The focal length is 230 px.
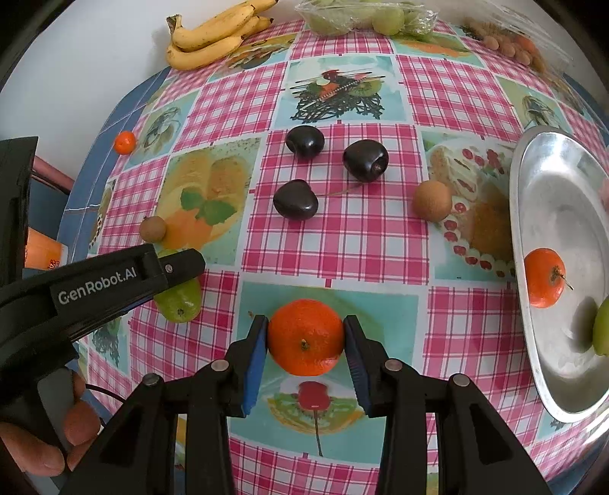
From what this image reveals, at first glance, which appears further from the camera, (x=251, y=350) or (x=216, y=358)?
(x=216, y=358)

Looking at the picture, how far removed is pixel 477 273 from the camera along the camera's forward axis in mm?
115

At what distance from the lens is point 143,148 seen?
240mm

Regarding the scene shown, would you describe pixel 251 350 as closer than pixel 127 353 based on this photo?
Yes

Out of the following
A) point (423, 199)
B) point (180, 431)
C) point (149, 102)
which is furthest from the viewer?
point (149, 102)

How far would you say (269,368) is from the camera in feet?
0.45

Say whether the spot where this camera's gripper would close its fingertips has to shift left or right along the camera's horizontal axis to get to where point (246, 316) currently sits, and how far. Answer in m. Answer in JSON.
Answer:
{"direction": "left", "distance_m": 0.039}

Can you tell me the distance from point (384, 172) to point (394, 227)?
41 mm

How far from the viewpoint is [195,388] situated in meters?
0.06

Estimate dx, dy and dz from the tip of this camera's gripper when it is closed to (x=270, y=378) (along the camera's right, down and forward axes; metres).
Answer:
(-0.022, 0.037, 0.005)

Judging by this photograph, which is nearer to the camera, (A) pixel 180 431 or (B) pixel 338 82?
(A) pixel 180 431

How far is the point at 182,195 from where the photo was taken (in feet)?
0.62

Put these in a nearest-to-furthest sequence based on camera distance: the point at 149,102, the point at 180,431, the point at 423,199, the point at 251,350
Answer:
the point at 251,350, the point at 423,199, the point at 180,431, the point at 149,102

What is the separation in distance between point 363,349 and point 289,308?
4.1cm

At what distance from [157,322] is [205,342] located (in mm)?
57

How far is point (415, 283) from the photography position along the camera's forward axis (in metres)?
0.13

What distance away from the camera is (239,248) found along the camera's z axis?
16.1 centimetres

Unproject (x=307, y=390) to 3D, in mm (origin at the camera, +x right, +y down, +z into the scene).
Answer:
(3, 78, 127)

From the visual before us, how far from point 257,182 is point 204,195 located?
0.168ft

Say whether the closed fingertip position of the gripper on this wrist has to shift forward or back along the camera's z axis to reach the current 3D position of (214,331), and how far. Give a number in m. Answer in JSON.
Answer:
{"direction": "forward", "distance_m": 0.023}

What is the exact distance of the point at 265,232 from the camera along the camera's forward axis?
158 mm

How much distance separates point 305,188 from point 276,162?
5.0 centimetres

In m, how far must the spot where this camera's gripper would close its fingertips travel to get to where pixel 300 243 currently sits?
0.05

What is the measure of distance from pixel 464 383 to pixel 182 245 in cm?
20.5

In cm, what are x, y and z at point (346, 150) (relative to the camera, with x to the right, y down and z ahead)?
(2.8, -7.1, 13.6)

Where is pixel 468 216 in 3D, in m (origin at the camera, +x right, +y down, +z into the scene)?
(0.109, -0.030, 0.124)

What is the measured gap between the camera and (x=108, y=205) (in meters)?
0.24
